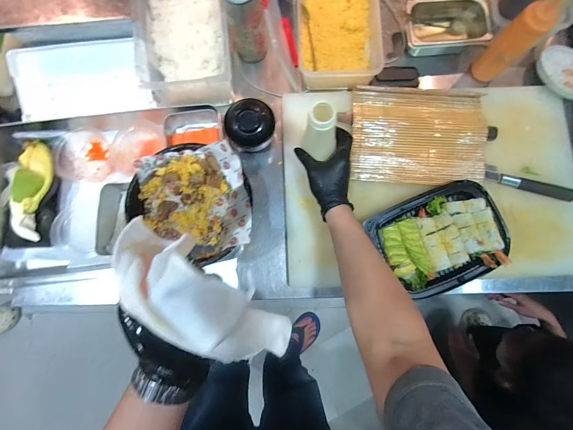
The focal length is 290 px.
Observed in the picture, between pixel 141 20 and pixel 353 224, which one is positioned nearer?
pixel 353 224

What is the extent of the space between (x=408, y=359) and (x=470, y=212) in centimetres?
31.9

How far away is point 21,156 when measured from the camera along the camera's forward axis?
564 mm

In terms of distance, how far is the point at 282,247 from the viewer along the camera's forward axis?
0.583 meters

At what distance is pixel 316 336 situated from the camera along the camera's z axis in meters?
1.337

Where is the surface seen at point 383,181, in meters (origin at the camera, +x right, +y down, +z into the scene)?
(0.197, -0.069, 0.578)

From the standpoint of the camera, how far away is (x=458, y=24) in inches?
22.83

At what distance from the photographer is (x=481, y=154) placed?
558mm

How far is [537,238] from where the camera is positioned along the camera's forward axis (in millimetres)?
549

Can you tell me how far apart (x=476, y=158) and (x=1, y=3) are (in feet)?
2.903

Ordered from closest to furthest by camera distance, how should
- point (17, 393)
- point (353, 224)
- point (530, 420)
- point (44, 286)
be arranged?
1. point (353, 224)
2. point (44, 286)
3. point (530, 420)
4. point (17, 393)

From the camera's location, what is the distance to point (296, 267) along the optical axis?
56.0cm

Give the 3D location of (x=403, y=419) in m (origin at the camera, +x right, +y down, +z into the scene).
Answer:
(0.113, 0.197, 0.282)

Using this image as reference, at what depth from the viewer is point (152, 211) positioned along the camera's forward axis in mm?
525

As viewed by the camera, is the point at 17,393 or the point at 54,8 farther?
the point at 17,393

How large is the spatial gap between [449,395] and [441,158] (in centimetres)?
43.6

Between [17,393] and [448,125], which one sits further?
[17,393]

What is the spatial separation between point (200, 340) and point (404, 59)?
0.661 meters

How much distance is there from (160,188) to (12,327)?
139.1 cm

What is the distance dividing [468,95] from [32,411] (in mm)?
2034

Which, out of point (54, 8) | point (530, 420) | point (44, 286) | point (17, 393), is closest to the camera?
point (54, 8)

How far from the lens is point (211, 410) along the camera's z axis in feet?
2.496

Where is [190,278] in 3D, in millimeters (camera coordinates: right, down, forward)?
(-74, 49, 230)
